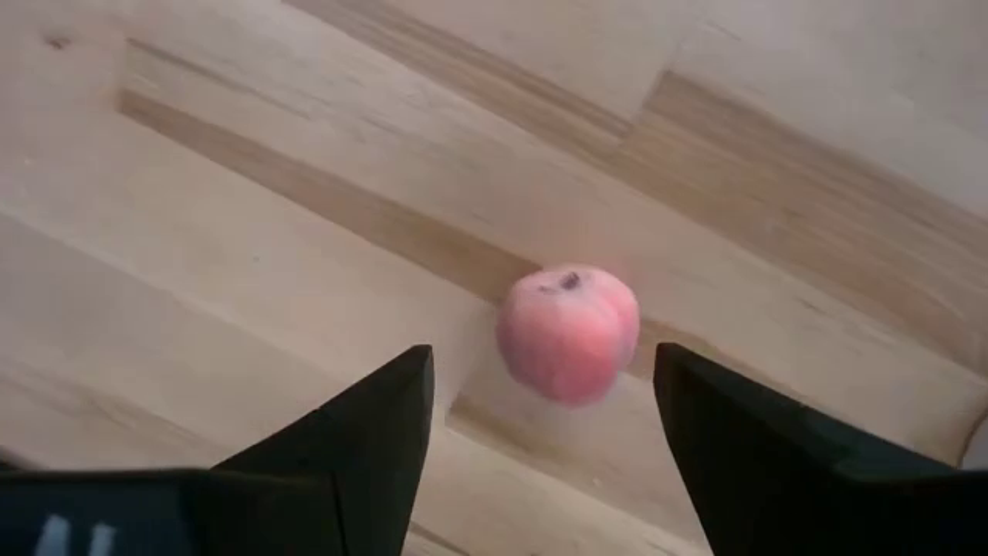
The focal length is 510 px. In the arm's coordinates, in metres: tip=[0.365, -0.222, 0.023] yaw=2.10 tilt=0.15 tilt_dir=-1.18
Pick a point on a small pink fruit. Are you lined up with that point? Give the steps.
Small pink fruit: pixel (567, 323)
Spot straight below the gripper: (552, 361)
Gap right in the image ≈ 0.003 m
Gap up in the image ≈ 0.009 m
Image right, in the arm's axes = (cos(yaw), sin(yaw)) = (cos(2.10), sin(2.10)) = (-0.505, 0.863)
Image up, in the arm's axes = (-sin(yaw), cos(yaw)) = (-0.863, -0.505)
Move = gap right × image right + gap up × image up = 0.003 × (-0.505, 0.863) + 0.009 × (-0.863, -0.505) = (-0.009, -0.002) m
New position = tip + move = (0.365, -0.222) + (-0.009, -0.002) = (0.356, -0.224) m
Length of the move = √((-0.009)² + (-0.002)²) = 0.009 m
Lined up (within 0.02 m)? 0.009 < 0.02, so yes
